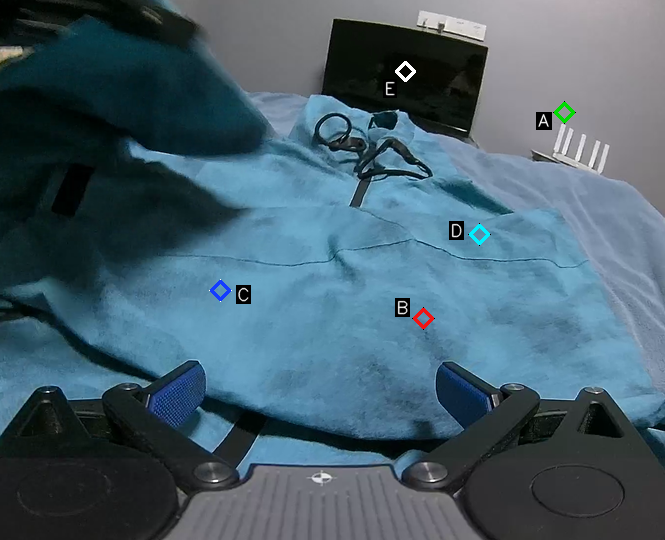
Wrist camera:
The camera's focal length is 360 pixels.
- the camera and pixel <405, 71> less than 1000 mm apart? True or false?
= false
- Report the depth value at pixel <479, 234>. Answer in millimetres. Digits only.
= 395
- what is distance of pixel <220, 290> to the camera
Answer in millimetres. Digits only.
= 250
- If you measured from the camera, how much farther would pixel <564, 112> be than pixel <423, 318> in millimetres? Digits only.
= 1253
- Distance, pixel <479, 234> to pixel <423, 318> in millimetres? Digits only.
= 188
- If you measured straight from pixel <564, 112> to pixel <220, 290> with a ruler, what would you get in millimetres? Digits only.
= 1977
